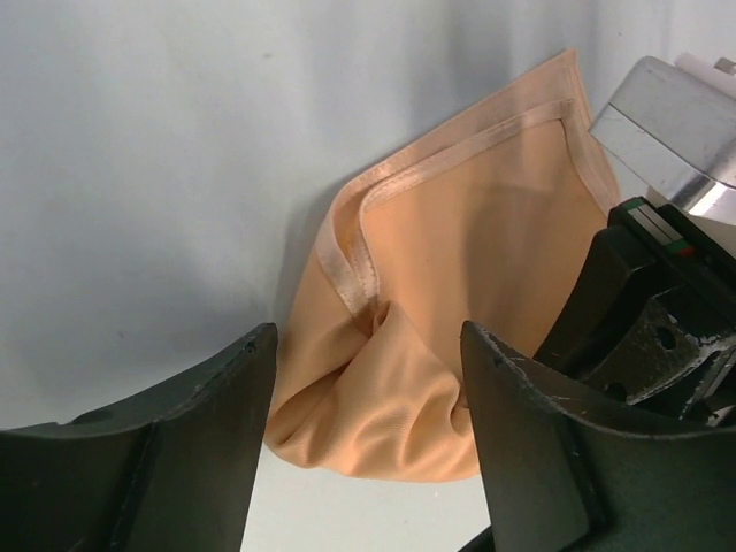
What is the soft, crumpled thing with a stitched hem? A piece of cloth
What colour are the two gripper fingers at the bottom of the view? The two gripper fingers are black.
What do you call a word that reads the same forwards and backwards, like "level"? A word that reads the same in both directions is called a palindrome.
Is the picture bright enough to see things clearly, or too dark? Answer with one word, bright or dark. Bright
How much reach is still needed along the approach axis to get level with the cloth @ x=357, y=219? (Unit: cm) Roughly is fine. approximately 4 centimetres
